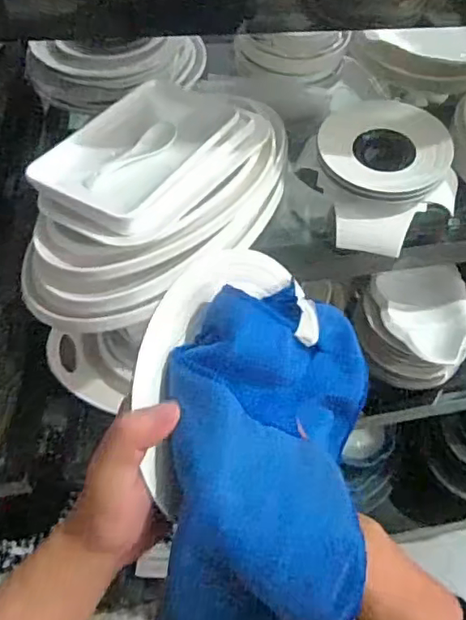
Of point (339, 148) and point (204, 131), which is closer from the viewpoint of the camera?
point (204, 131)

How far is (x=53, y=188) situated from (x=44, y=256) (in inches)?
3.12

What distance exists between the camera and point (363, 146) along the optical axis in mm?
813

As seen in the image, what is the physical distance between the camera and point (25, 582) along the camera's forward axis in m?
0.395

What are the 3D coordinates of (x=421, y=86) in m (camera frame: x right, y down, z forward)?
(0.371, -0.446, 1.036)

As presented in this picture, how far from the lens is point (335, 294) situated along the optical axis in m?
1.048

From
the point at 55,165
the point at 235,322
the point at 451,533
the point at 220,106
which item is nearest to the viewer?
the point at 235,322

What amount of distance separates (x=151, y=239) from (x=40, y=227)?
135 mm

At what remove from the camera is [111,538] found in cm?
37.7

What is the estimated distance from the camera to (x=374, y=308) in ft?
3.256

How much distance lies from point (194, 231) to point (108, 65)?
14.51 inches

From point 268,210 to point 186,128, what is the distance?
0.170 meters

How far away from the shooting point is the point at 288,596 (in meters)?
0.393

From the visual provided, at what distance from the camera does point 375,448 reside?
1.377 m

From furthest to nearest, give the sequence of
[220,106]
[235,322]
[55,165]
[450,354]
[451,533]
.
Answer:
[451,533]
[450,354]
[220,106]
[55,165]
[235,322]

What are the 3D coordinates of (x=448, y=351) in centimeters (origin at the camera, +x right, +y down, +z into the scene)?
(35.6, 6.5, 92.1)

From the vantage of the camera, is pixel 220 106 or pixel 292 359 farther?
pixel 220 106

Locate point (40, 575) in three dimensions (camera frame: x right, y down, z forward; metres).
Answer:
(-0.108, 0.150, 0.395)

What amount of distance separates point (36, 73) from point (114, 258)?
0.379 meters

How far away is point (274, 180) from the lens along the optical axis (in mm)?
818

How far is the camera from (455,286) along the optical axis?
40.18 inches

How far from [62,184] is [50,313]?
163mm

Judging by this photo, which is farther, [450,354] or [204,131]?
[450,354]
